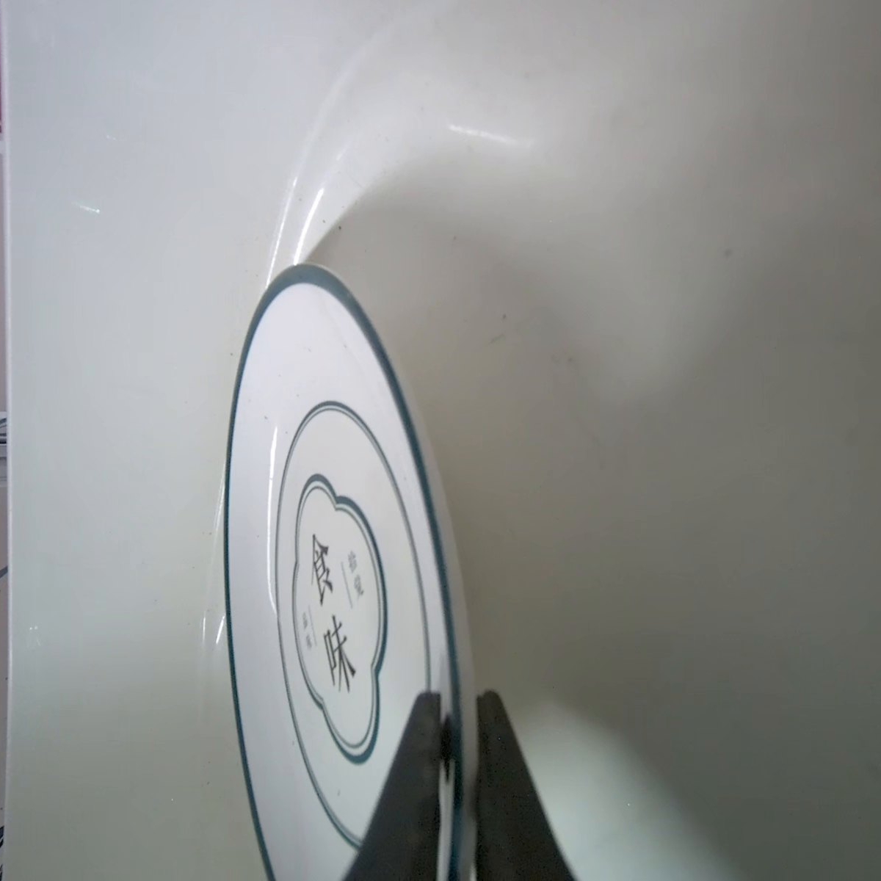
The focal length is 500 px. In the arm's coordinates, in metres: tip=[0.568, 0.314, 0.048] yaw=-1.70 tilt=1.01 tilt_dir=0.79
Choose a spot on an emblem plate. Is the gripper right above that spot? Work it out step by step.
Emblem plate: at (335, 581)
Going straight down, the gripper lands at: (515, 690)
Offset right in the picture ≈ -0.065 m
Offset up in the picture ≈ 0.012 m
Picture right, in the arm's axes = (cos(yaw), sin(yaw)) = (cos(-1.70), sin(-1.70)) = (-0.129, -0.992)
Picture up, in the arm's axes = (-sin(yaw), cos(yaw)) = (0.992, -0.129)
Move = offset right × picture right + offset up × picture up = -0.065 × (-0.129, -0.992) + 0.012 × (0.992, -0.129) = (0.020, 0.063) m
Target = tip + move = (0.568, 0.314) + (0.020, 0.063) = (0.588, 0.377) m
Distance to move = √(0.020² + 0.063²) = 0.066 m
Lined up (within 0.02 m)? 0.066 ≥ 0.02, so no
